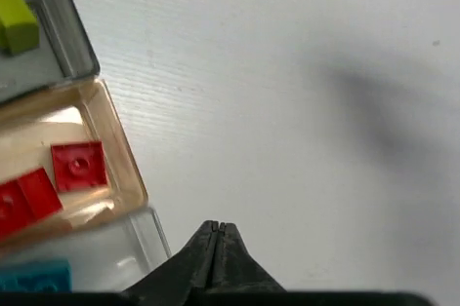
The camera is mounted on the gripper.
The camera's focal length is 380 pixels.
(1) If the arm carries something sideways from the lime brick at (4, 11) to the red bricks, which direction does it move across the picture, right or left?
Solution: Right
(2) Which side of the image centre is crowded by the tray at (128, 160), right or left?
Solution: Left
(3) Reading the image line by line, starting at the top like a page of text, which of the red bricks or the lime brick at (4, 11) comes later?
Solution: The red bricks
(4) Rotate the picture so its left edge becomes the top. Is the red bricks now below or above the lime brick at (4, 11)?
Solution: Below
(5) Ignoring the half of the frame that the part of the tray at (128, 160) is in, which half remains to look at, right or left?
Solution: Right
